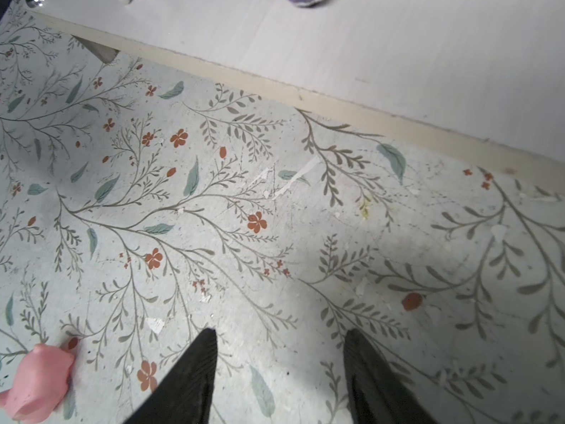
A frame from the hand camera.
Q1. Is the pig on the gripper's right or left side? Reply in plain English.
A1. That's left.

Q2. Along the line the hand is pointing, how far ahead of the fingertips does the pig lie (millimetres)? Reply in plain English.
A2. Close to 36 mm.

Q3. In its own camera frame, must the tool tip rise or drop to point straight at the pig? Reply in plain English.
A3. Head down to aim at the pig.

